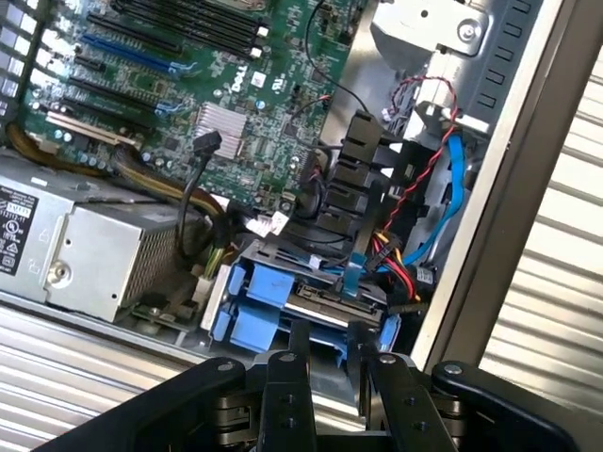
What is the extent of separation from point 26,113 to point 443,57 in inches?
15.28

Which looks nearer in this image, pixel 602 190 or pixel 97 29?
pixel 97 29

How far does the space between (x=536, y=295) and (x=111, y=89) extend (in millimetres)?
492

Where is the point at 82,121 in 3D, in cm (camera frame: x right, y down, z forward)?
(-21.4, -10.7, 35.9)

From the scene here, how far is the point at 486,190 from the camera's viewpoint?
0.22 m

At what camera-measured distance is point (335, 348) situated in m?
0.30

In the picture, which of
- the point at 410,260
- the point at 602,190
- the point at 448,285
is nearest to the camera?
the point at 448,285

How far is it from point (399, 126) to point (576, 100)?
13.1 cm

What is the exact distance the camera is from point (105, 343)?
0.41m

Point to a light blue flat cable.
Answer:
(454, 203)

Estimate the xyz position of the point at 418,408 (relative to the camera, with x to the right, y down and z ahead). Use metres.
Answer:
(0.027, 0.040, 0.083)

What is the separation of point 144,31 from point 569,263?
0.50 metres

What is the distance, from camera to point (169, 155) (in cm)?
36.8

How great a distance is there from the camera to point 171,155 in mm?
368

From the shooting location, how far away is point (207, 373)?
0.10 m

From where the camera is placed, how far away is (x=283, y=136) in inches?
14.56

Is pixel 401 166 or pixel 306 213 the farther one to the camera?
pixel 306 213

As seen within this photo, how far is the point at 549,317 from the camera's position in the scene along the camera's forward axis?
1.332 feet
